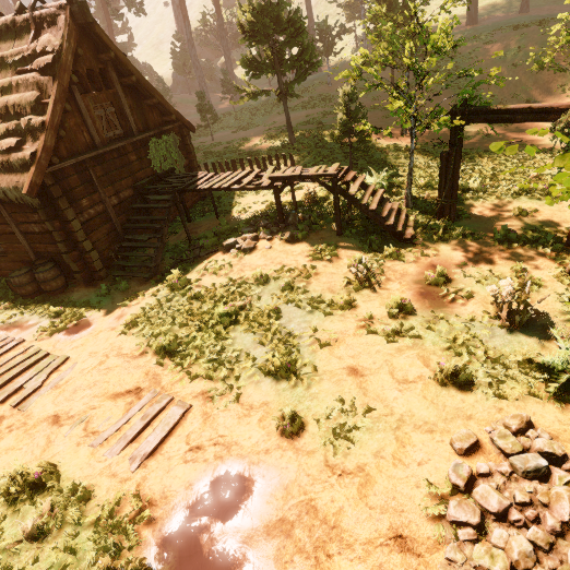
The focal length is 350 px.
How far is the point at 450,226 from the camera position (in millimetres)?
11204

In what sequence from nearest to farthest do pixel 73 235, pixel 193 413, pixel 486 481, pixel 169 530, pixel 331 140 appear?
pixel 486 481 < pixel 169 530 < pixel 193 413 < pixel 73 235 < pixel 331 140

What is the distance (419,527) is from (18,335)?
37.1 feet

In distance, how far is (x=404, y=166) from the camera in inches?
650

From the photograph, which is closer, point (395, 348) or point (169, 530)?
point (169, 530)

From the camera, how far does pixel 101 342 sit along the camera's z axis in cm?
929

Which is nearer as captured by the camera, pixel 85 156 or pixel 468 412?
pixel 468 412

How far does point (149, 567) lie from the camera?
4571 millimetres

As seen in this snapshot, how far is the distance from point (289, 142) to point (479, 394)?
18.8 meters

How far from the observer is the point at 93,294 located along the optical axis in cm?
1188

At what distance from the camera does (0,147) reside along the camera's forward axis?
36.2 ft

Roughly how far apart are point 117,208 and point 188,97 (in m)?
36.4

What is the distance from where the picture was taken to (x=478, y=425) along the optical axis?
5.41 meters

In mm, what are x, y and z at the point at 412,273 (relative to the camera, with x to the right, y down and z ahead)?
(3594, -309, 9594)

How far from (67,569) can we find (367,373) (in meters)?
5.32

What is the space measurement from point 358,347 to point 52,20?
13800 millimetres

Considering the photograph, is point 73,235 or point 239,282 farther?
point 73,235

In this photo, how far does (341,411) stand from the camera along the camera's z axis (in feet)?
20.0

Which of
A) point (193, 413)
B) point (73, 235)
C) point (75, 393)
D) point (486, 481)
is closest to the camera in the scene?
point (486, 481)

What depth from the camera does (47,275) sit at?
11.9 m

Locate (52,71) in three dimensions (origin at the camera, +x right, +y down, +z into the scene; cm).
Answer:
(-706, -653, 1144)

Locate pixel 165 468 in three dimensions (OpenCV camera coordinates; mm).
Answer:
(-1969, 3073, 5877)

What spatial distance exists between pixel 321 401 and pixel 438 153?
16.2 m
